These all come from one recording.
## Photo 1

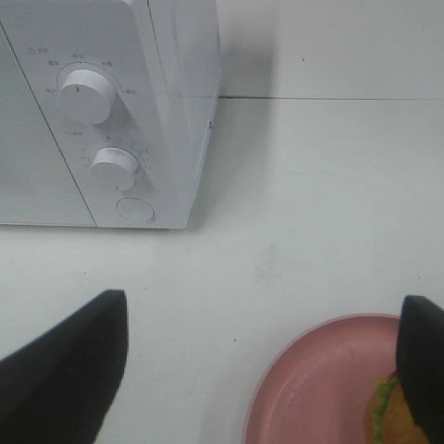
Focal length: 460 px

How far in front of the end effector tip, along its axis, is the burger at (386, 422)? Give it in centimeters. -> The forward offset of the burger at (386, 422) from the gripper's fingertips along the tool axis is 12.5 cm.
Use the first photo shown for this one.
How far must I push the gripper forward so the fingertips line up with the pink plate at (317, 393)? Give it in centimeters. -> Projected onto the approach axis, the distance from the fingertips to the pink plate at (317, 393) comes to 19.0 cm.
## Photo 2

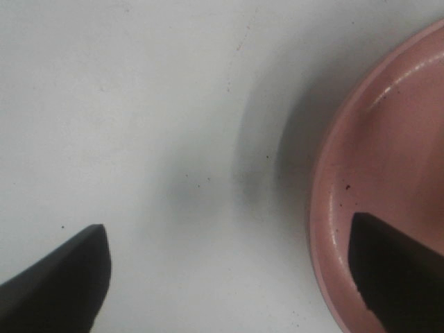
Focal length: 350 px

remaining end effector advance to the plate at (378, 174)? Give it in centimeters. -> Counting only the direction the gripper points, the plate at (378, 174) is ahead of the jaw tips by 7.4 cm.
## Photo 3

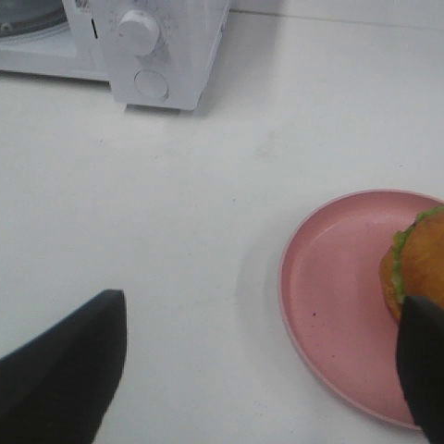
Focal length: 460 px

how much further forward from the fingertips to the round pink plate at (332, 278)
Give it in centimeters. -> The approach-axis offset between the TCP and the round pink plate at (332, 278) is 24.0 cm.
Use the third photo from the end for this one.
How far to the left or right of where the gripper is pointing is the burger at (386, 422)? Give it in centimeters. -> For the fingers to line up with the burger at (386, 422), the hand should shift 7.8 cm to the right.
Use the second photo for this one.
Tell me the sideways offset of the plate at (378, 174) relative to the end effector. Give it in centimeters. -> The side-to-side move that centers the gripper on the plate at (378, 174) is 8.8 cm to the right.
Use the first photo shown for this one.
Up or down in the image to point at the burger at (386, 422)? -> In the wrist camera frame, the gripper points at the burger at (386, 422) by going down.
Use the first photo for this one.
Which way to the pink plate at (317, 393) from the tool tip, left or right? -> The side of the gripper that the pink plate at (317, 393) is on is the right.
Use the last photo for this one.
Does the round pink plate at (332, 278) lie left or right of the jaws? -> For alignment with the round pink plate at (332, 278), the direction of travel is right.
